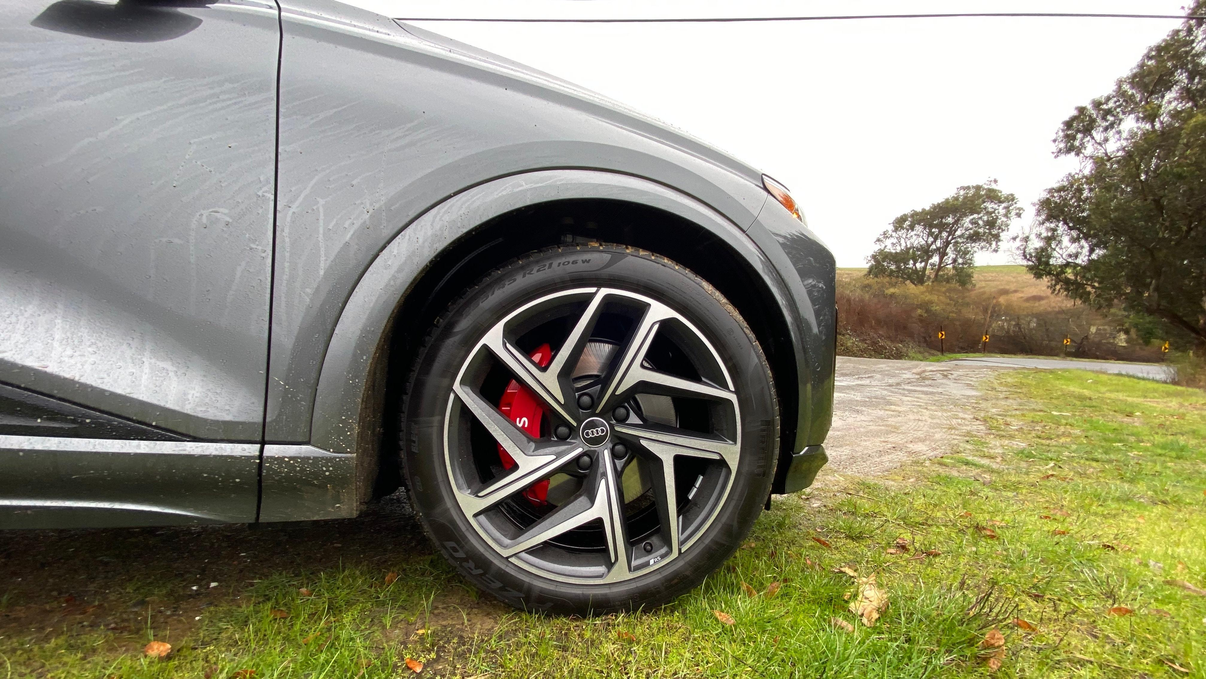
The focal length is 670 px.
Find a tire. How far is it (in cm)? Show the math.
Location: (596, 450)
Edge pixels: (415, 508), (762, 356)
Span in the image = sqrt((762 - 415)^2 + (508 - 356)^2) = 379 px
True span: about 74.5 cm
Distance from the camera = focal length * true span / span in the image = 670 * 74.5 / 379 = 131.7 cm
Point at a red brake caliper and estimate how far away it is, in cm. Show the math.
Location: (526, 421)
Edge pixels: (528, 501), (532, 352)
Span in the image = sqrt((532 - 528)^2 + (501 - 352)^2) = 149 px
True span: about 31.3 cm
Distance from the camera = focal length * true span / span in the image = 670 * 31.3 / 149 = 140.7 cm
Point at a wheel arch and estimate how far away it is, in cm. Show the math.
Location: (503, 239)
Edge pixels: (329, 344), (745, 235)
Span in the image = sqrt((745 - 329)^2 + (344 - 235)^2) = 430 px
True span: about 86.8 cm
Distance from the camera = focal length * true span / span in the image = 670 * 86.8 / 430 = 135.2 cm
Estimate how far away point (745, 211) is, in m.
1.414
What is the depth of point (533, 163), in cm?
129.1
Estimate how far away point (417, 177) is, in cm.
123.5
